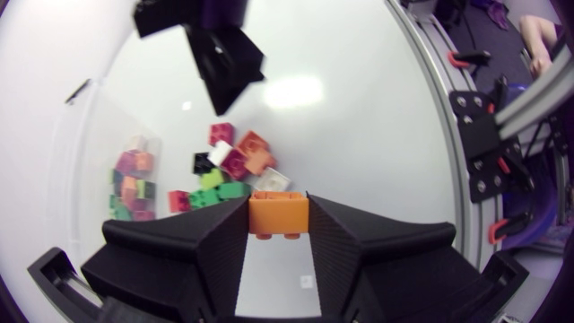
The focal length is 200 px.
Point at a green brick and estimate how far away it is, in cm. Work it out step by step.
Pixel: (234, 189)
Edge pixels: (218, 192), (250, 188)
Apparent size = sqrt((250 - 218)**2 + (192 - 188)**2) = 32 px
Actual size ~ 4.1 cm
Distance = focal length * actual size / apparent size = 200 * 4.1 / 32 = 25.6 cm
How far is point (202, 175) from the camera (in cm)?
27.9
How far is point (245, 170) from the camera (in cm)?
26.4
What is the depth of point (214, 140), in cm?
28.6
